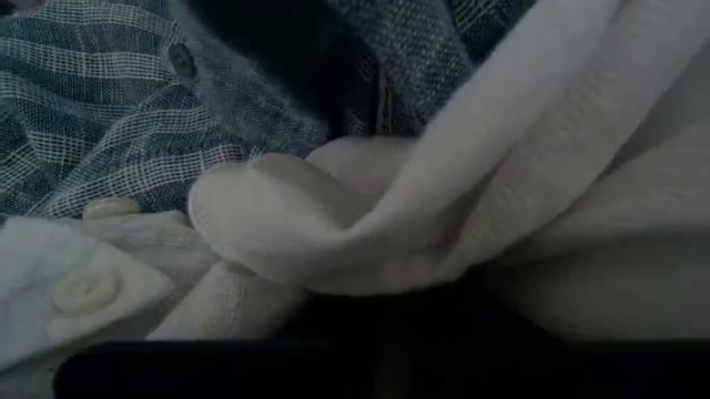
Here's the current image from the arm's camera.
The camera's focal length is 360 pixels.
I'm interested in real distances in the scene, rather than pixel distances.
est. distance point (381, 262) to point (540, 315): 3.7 centimeters
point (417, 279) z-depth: 7.5 centimeters
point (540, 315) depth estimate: 7.8 centimeters
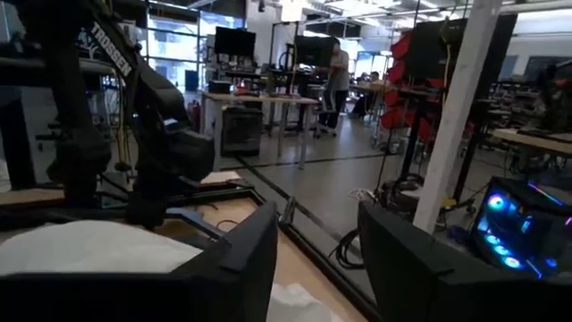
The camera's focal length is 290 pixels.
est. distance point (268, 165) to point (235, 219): 258.8 centimeters
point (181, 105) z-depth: 49.5 centimeters
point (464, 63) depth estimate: 41.2 centimeters
